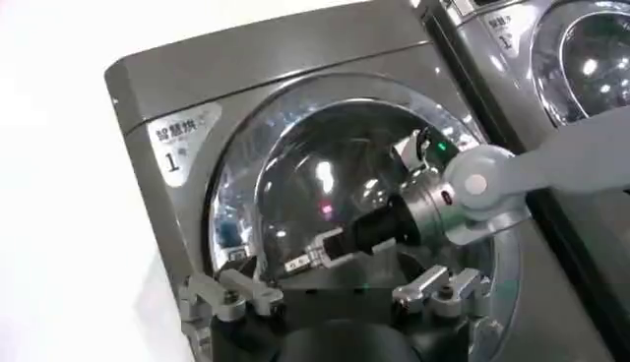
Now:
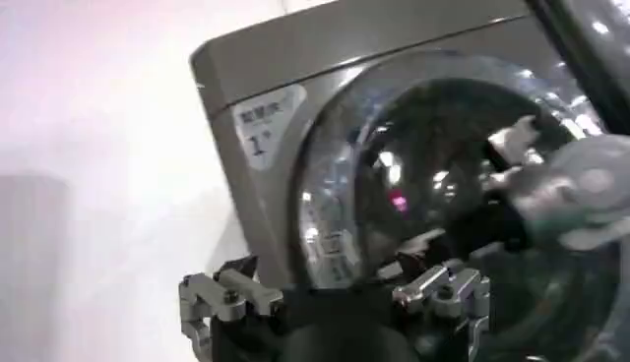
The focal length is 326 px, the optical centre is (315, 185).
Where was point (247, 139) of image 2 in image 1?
[163, 155]
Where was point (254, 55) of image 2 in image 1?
[171, 73]
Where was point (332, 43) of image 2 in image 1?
[249, 64]
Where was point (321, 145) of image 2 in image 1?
[235, 161]
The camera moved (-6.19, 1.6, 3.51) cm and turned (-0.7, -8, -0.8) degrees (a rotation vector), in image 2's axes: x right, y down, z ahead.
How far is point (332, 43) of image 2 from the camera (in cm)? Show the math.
In image 1: (249, 64)
Lens distortion: small
Without the rotation = (249, 64) rotated by (0.7, 8, 0.8) degrees = (297, 61)
Shift in x = 297 - 332 = -35 px
Pixels from centre = 297 - 315 = -18 px
Depth = (focal length · move right - pixels from centre · move ahead) / shift = (326 · (-6.19) - (-18) · 3.51) / (-35) = (-2017.94 - (-63.18)) / (-35) = -1954.76 / (-35) = 55.9 cm
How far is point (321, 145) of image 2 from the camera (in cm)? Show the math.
In image 1: (235, 161)
Lens distortion: small
Without the rotation = (235, 161) rotated by (0.7, 8, 0.8) degrees = (282, 157)
Shift in x = 282 - 321 = -39 px
Pixels from centre = 282 - 315 = -33 px
Depth = (focal length · move right - pixels from centre · move ahead) / shift = (326 · (-6.19) - (-33) · 3.51) / (-39) = (-2017.94 - (-115.83)) / (-39) = -1902.11 / (-39) = 48.8 cm
